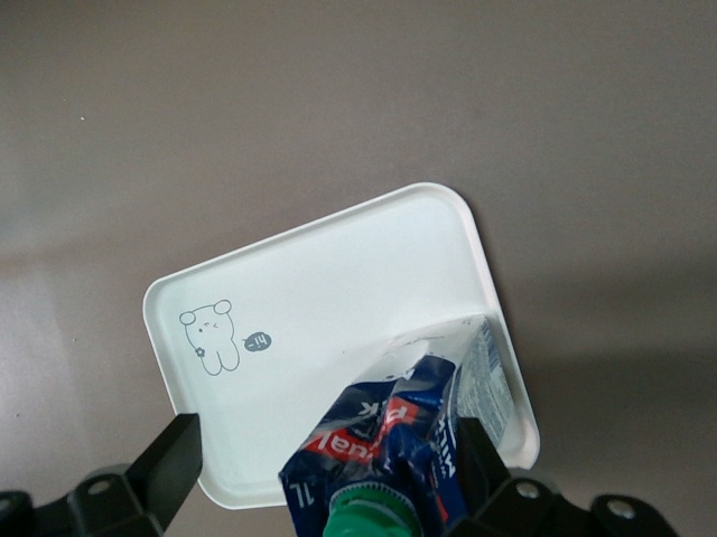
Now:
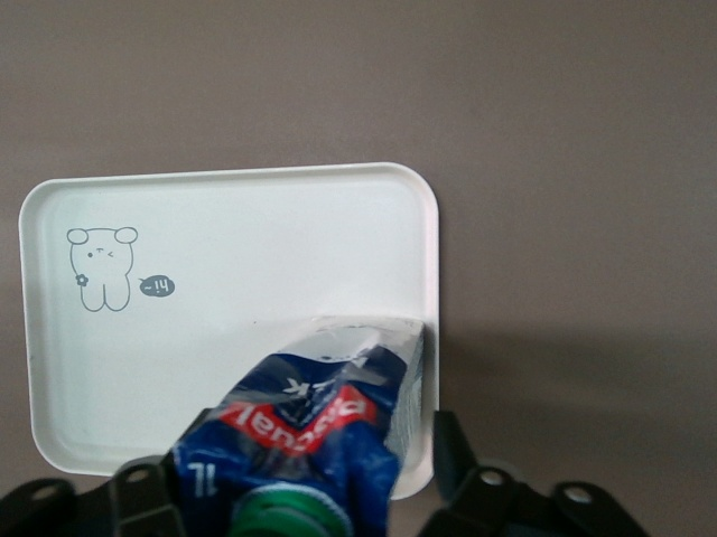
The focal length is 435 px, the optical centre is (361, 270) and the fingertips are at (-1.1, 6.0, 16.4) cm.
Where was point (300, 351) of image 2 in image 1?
[369, 377]
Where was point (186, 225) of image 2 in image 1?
[265, 286]
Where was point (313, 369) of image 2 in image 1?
[380, 390]
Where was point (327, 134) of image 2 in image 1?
[357, 174]
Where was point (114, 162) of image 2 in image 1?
[198, 251]
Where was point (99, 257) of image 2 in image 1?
[207, 330]
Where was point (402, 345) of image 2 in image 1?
[453, 346]
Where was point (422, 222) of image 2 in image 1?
[461, 225]
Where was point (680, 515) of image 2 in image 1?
out of view
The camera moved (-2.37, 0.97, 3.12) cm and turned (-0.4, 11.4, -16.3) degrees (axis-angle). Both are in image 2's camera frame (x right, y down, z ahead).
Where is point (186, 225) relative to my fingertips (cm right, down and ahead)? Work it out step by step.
In image 1: (265, 286)
Lens distortion: small
Corrected for the turn = (265, 286) rotated by (0.4, -11.4, 16.3) degrees = (170, 242)
Disparity in y = 242 - 225 = 17 px
Pixels from centre = 242 - 270 = -28 px
Depth = (focal length · move down - pixels from centre · move ahead) / disparity = (435 · 0.97 - (-28) · 3.12) / 17 = (421.95 - (-87.36)) / 17 = 509.31 / 17 = 30.0 cm
Right of the camera = (x - centre x) · depth / focal length = (186 - 361) · 30.0 / 435 = -12.1 cm
Down from the camera = (y - centre y) · depth / focal length = (225 - 270) · 30.0 / 435 = -3.1 cm
From the fingertips = (right, down, depth) - fingertips = (-12.1, -3.1, 30.0) - (-1.1, 6.0, 16.4) = (-11.0, -9.1, 13.6) cm
Between the fingers? no
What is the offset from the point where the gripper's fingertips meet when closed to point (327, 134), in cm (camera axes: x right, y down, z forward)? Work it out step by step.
In image 1: (357, 174)
Lens distortion: small
Corrected for the turn = (357, 174) rotated by (0.4, -11.4, 16.3) degrees = (299, 160)
Disparity in x = 299 - 327 = -28 px
Pixels from centre = 299 - 361 = -62 px
Depth = (focal length · move right - pixels from centre · move ahead) / disparity = (435 · (-2.37) - (-62) · 3.12) / (-28) = (-1030.95 - (-193.44)) / (-28) = -837.51 / (-28) = 29.9 cm
Right of the camera = (x - centre x) · depth / focal length = (327 - 361) · 29.9 / 435 = -2.3 cm
Down from the camera = (y - centre y) · depth / focal length = (134 - 270) · 29.9 / 435 = -9.3 cm
From the fingertips = (right, down, depth) - fingertips = (-2.3, -9.3, 29.9) - (-1.1, 6.0, 16.4) = (-1.2, -15.3, 13.5) cm
Between the fingers? no
